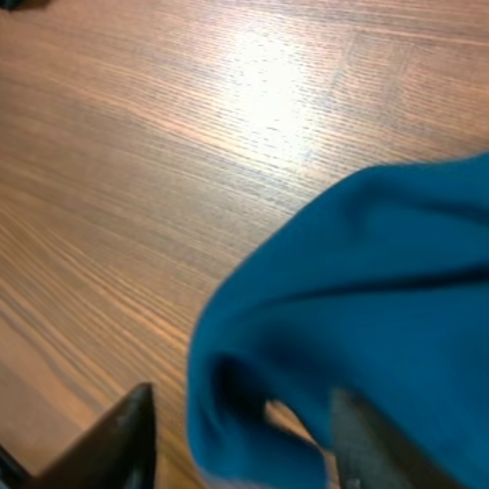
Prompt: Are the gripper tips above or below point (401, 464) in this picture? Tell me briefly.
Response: The gripper tips appear above point (401, 464) in the picture.

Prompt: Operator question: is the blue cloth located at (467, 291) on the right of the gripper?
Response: Yes

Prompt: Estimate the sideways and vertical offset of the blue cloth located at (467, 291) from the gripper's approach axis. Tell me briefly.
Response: Move 10.6 cm to the right and 4.1 cm down.

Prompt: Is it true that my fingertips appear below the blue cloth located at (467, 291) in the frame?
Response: Yes.

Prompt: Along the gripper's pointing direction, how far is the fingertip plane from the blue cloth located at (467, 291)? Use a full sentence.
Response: The fingertips would draw even with the blue cloth located at (467, 291) after a forward move of 11.8 cm.

